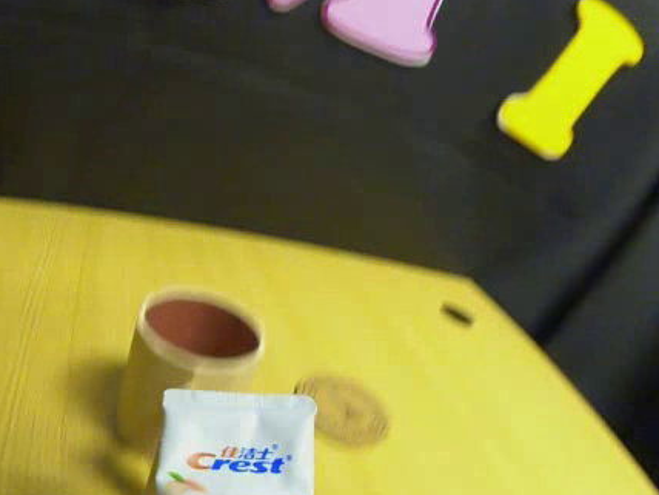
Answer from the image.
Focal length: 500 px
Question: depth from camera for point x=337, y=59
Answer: It's roughly 522 millimeters from the lens.

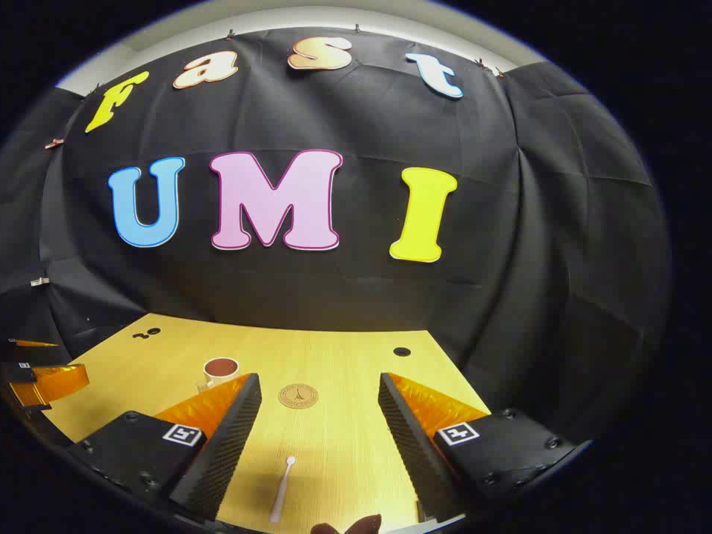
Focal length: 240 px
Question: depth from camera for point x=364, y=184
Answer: It's roughly 600 millimeters from the lens.

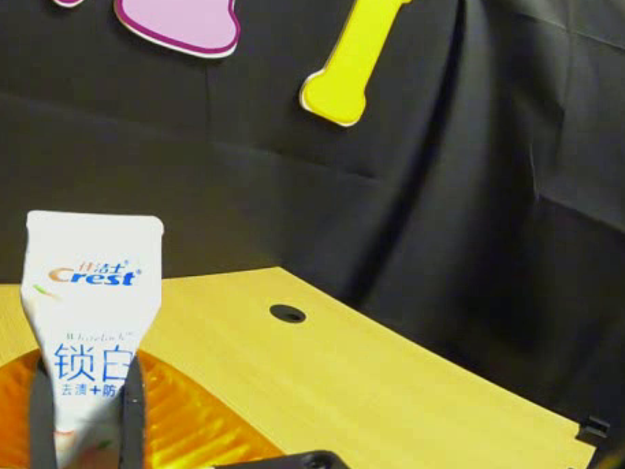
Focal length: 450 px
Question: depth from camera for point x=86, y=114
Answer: It's roughly 326 millimeters from the lens.

